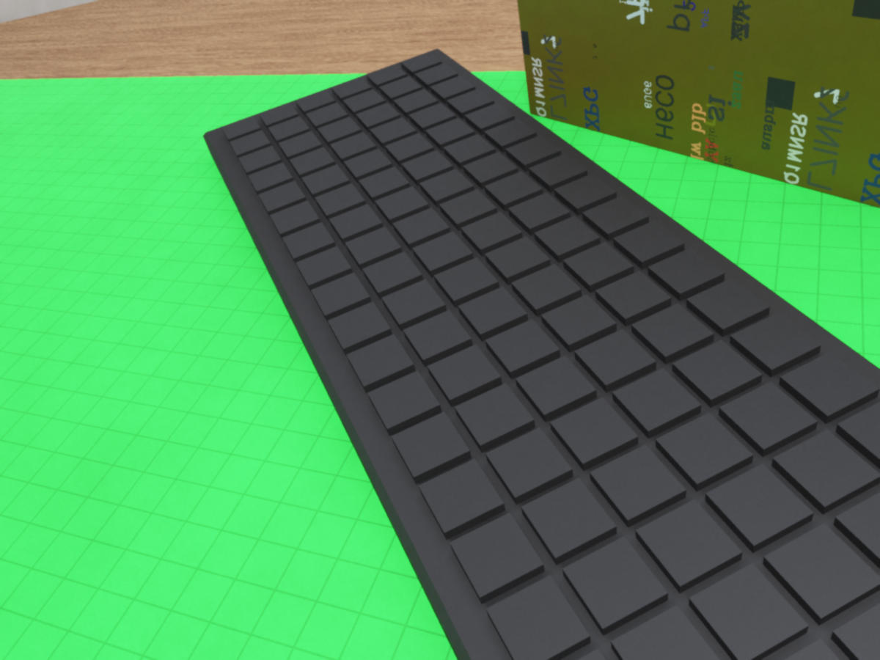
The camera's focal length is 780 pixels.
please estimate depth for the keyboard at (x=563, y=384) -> 21.3 cm
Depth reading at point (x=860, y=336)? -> 22.9 cm
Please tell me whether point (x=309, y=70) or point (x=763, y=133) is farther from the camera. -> point (x=309, y=70)
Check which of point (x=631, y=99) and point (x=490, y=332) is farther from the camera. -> point (x=631, y=99)
